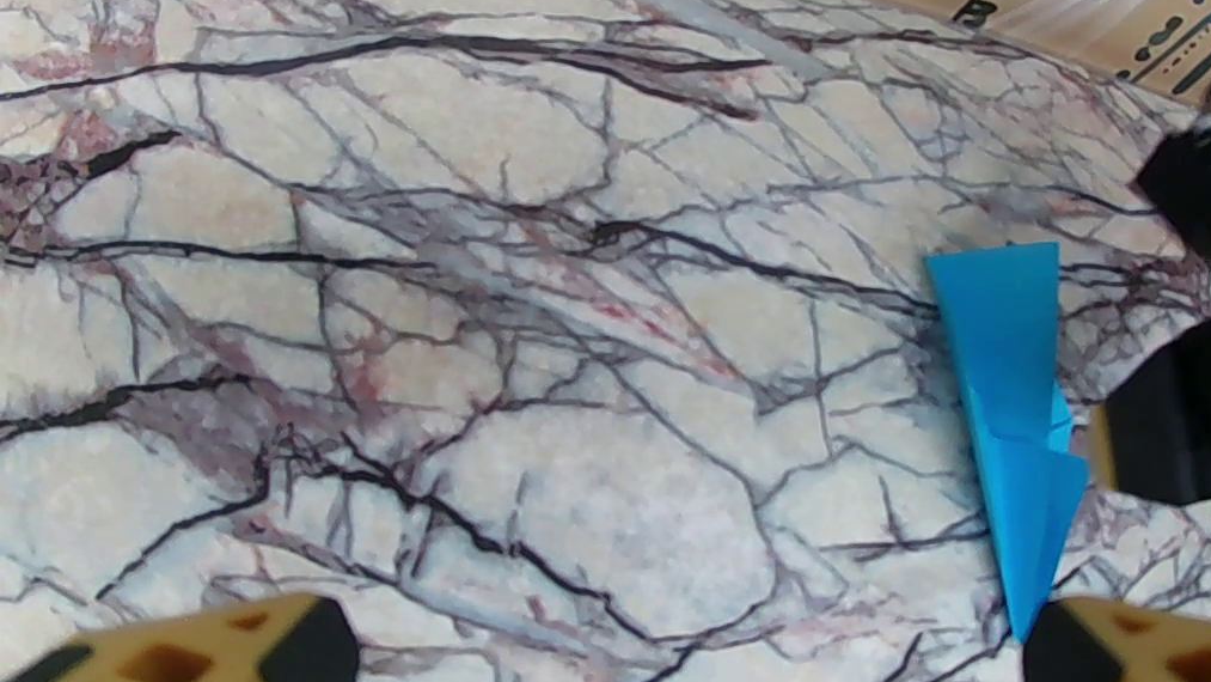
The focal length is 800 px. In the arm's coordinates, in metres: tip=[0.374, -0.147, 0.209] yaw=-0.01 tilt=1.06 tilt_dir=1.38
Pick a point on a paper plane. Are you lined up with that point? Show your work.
Paper plane: pixel (1017, 408)
Spot straight below the gripper: (490, 667)
Error right in the picture ≈ 0.230 m
Error up in the picture ≈ 0.110 m
Picture right, in the arm's axes = (cos(yaw), sin(yaw)) = (cos(-0.01), sin(-0.01)) = (1.000, -0.010)
Picture up, in the arm's axes = (-sin(yaw), cos(yaw)) = (0.010, 1.000)
Move = error right × picture right + error up × picture up = 0.230 × (1.000, -0.010) + 0.110 × (0.010, 1.000) = (0.231, 0.108) m
New position = tip + move = (0.374, -0.147) + (0.231, 0.108) = (0.605, -0.039) m
Distance to move = √(0.231² + 0.108²) = 0.255 m
Lined up (within 0.02 m)? 0.255 ≥ 0.02, so no
